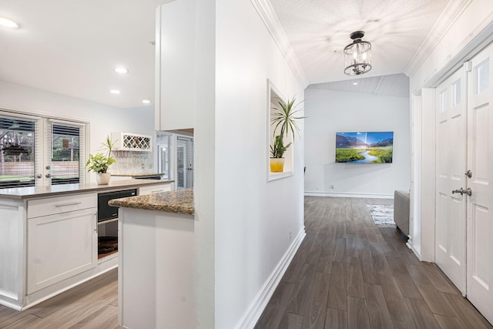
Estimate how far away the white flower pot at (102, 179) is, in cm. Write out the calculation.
Opposite edges: (96, 177), (110, 177)
Real size: about 16.7 cm
Size in pixels = 110 - 96 = 14 px
Focal length: about 250 px
Distance from the camera = focal length * real size / size in pixels = 250 * 16.7 / 14 = 298.2 cm
